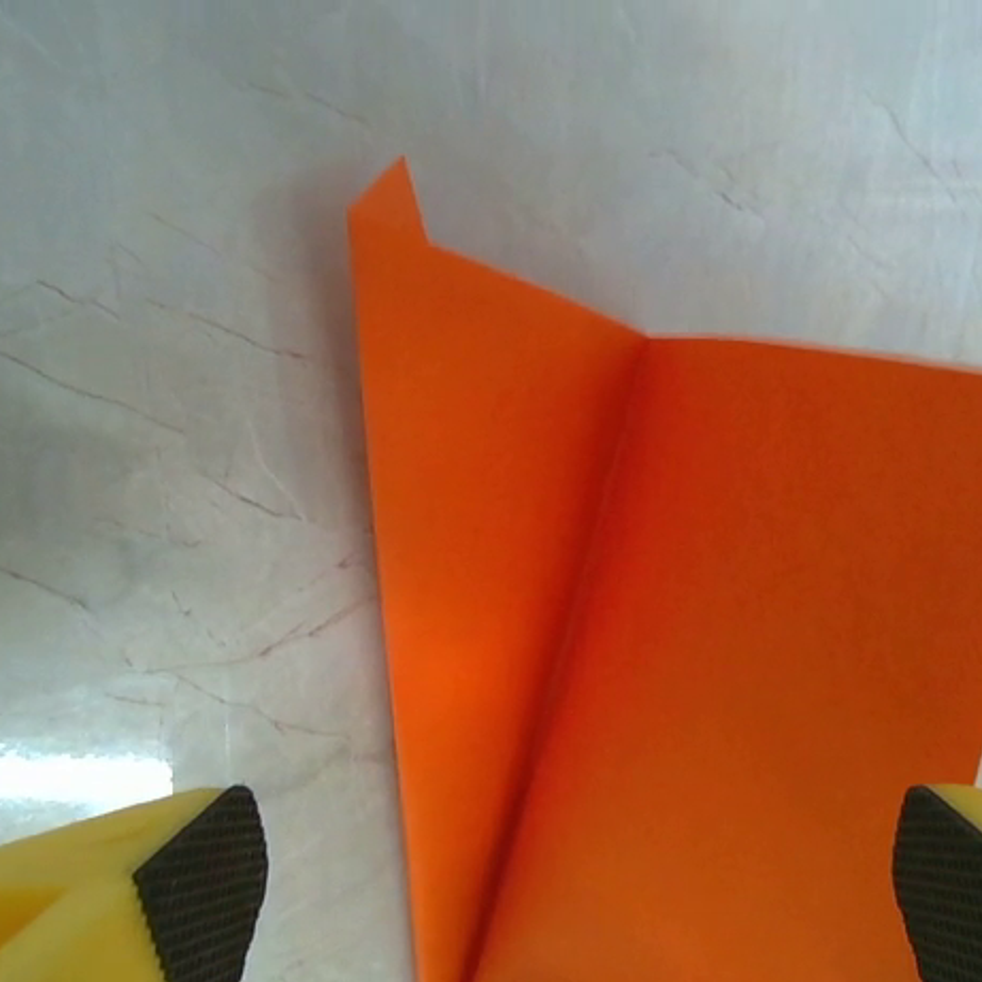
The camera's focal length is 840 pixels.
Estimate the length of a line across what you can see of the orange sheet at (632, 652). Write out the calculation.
Actual span ≈ 10.7 cm
Opposite edges: (381, 584), (979, 746)
Span in the image = √((979 − 381)² + (746 − 584)²) = 620 px
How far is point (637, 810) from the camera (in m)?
0.170
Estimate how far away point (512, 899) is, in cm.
18.5
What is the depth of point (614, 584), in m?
0.174
